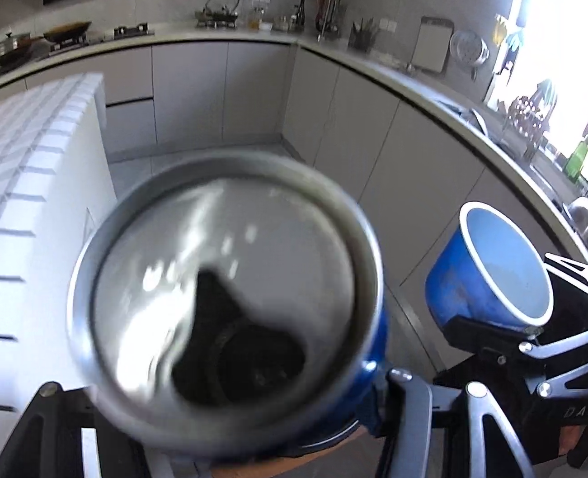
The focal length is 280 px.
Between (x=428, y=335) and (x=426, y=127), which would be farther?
(x=428, y=335)

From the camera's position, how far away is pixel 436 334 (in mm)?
1008

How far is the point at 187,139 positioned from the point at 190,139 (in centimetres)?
2.3

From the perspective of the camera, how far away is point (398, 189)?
3.564 feet

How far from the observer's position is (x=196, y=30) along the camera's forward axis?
1.25 metres

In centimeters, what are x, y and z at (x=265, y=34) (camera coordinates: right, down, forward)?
(-13.5, -128.5, 137.9)

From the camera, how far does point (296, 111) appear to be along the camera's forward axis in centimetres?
164.6

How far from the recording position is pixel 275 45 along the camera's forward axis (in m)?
1.36

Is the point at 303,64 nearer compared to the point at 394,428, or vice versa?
the point at 394,428

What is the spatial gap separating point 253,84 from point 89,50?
101.6 centimetres

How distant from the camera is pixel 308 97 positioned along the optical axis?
149.0cm

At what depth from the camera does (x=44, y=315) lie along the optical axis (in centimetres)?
12.3

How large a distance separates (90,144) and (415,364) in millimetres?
1279

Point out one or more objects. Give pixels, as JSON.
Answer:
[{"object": "blurred silver lid", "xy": [224, 303]}]

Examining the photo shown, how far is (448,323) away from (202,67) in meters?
1.67

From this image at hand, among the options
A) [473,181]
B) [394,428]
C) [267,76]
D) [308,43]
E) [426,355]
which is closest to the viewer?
[394,428]

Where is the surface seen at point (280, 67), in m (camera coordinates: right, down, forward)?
(-0.051, -1.075, 1.496)

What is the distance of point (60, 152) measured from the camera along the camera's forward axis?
0.18 m
